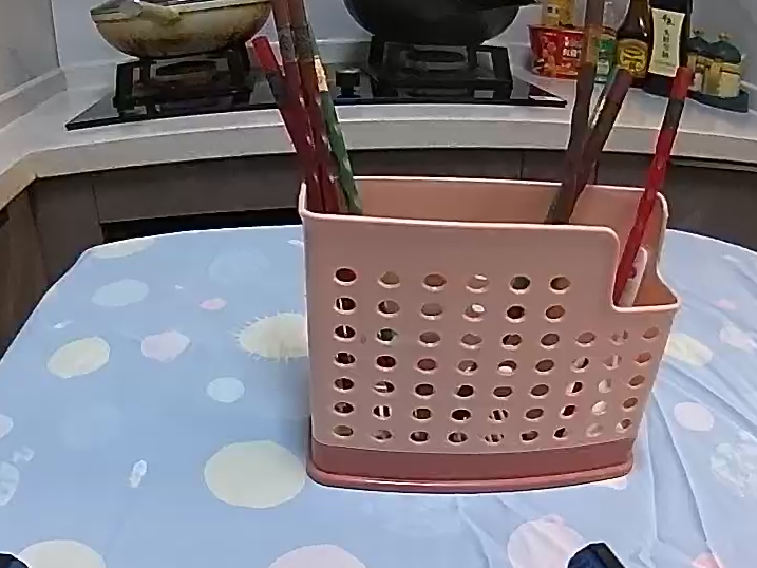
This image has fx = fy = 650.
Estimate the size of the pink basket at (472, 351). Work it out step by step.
True span ≈ 15.9 cm
Opposite edges: (489, 181), (489, 490)
Span in the image = 490 − 181 = 309 px
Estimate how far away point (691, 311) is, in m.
0.474
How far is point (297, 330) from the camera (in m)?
0.463
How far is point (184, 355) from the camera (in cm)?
44.3
